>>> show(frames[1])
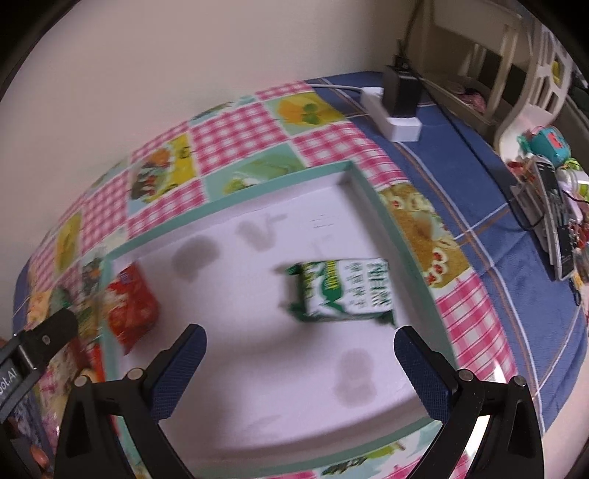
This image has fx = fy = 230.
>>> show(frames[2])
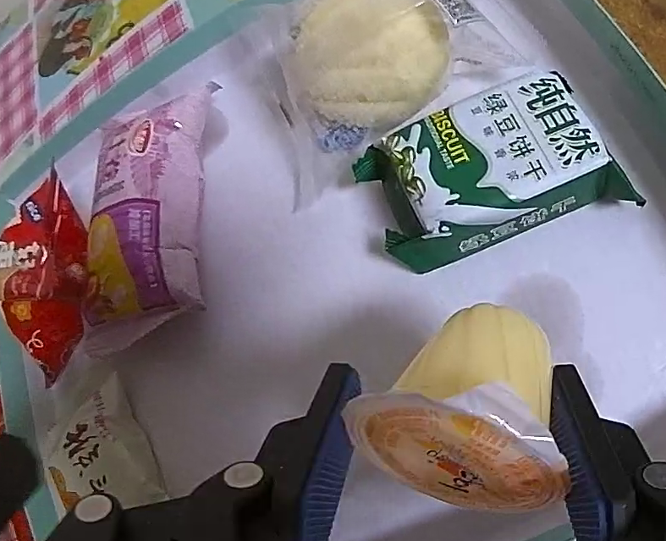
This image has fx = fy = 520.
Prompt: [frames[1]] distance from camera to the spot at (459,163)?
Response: The camera is 22.8 centimetres from the spot at (459,163).

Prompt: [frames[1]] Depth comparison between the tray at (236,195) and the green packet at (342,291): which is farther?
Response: That's the tray.

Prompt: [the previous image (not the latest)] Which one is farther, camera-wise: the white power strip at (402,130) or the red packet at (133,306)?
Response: The white power strip is more distant.

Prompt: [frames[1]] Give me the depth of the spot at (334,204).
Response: Approximately 21.4 centimetres.

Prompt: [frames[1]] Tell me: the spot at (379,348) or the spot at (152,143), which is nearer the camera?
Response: Closer: the spot at (379,348)

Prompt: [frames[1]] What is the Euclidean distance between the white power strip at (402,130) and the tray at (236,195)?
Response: Roughly 22.1 centimetres in a straight line.

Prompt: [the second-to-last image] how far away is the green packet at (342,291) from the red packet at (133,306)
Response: Close to 16.5 centimetres.

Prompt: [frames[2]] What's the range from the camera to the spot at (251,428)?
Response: About 18.4 centimetres from the camera.

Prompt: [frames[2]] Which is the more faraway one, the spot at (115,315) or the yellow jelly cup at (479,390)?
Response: My answer is the spot at (115,315).

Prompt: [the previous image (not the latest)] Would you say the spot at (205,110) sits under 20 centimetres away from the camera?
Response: No.

